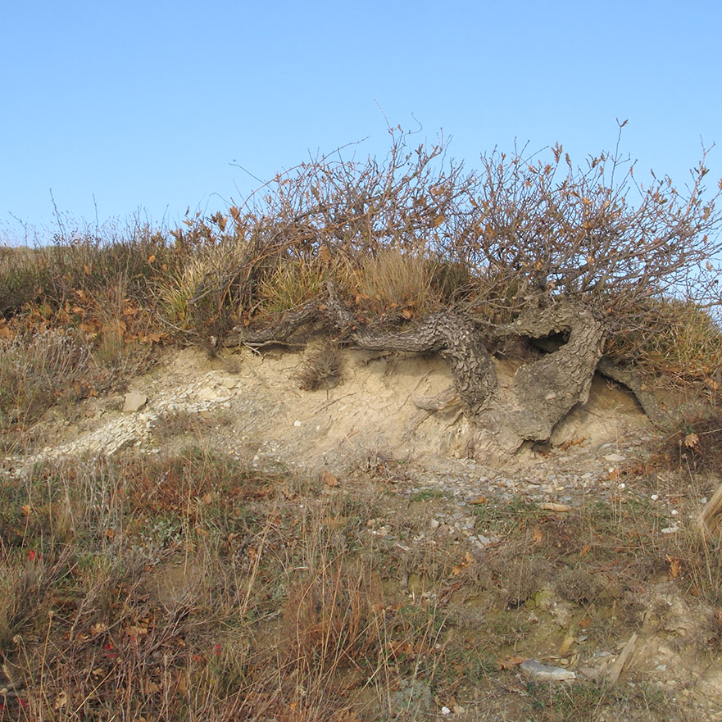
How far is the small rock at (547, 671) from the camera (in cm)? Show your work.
Edges: (519, 664), (573, 679)
Physical size ~ 29.8 cm
Apparent size = sqrt((573 - 519)**2 + (679 - 664)**2) = 56 px
Focal length ~ 800 px
Depth = focal length * physical size / apparent size = 800 * 29.8 / 56 = 425.7 cm
